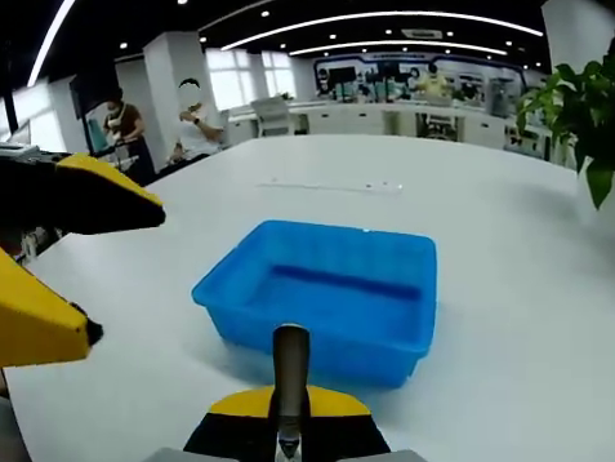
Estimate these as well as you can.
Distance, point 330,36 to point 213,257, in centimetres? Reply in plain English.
Roughly 629.6 centimetres.
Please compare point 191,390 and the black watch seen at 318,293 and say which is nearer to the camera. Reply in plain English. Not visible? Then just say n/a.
n/a
